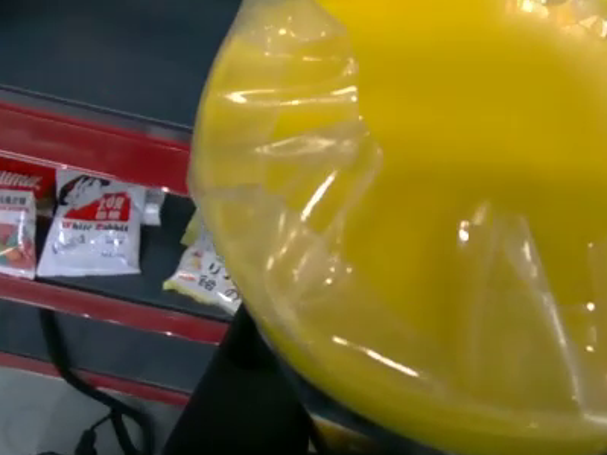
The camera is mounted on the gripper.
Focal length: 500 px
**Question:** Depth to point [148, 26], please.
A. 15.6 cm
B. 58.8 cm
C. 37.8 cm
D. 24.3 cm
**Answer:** C.

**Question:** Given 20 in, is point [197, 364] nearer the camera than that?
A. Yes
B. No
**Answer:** B.

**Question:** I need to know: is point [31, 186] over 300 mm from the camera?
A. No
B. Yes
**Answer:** B.

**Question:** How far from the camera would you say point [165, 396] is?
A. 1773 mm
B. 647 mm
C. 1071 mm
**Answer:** C.

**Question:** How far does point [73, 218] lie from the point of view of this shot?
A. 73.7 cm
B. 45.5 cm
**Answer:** A.

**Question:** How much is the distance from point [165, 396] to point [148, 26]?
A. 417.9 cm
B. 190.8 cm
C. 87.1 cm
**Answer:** C.

